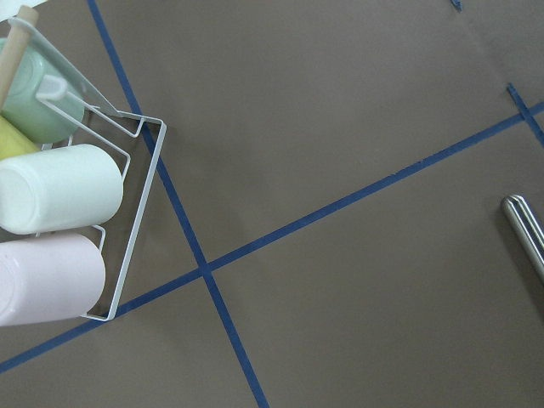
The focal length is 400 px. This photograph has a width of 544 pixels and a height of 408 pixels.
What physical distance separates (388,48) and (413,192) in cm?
17.7

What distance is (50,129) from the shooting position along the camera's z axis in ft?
1.172

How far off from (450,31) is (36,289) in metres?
0.501

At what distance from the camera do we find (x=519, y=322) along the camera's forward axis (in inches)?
15.92

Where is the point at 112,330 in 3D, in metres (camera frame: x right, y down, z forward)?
(-0.172, 0.133, 0.425)

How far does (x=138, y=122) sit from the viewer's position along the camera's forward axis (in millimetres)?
466

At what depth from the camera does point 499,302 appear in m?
0.409

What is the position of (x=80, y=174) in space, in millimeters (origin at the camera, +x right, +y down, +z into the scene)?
(-155, -26, 320)

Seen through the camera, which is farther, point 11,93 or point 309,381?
point 309,381

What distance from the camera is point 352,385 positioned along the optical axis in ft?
1.318

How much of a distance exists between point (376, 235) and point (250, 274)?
0.468ft

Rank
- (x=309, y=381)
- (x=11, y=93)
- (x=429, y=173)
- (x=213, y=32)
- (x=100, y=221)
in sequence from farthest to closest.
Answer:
(x=213, y=32)
(x=429, y=173)
(x=309, y=381)
(x=100, y=221)
(x=11, y=93)

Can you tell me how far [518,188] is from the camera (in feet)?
1.411

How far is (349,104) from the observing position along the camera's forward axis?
0.458 metres

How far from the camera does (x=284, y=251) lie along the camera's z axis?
43.1cm

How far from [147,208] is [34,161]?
0.162 meters

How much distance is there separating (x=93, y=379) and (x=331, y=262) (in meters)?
0.280

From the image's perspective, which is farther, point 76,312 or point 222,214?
point 222,214

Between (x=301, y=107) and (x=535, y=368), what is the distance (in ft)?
1.206

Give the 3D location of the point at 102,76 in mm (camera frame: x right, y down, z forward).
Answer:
(-207, -159, 481)

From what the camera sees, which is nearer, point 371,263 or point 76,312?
point 76,312

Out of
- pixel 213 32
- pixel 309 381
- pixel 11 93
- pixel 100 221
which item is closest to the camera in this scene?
pixel 11 93

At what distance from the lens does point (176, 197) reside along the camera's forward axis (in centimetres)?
44.8
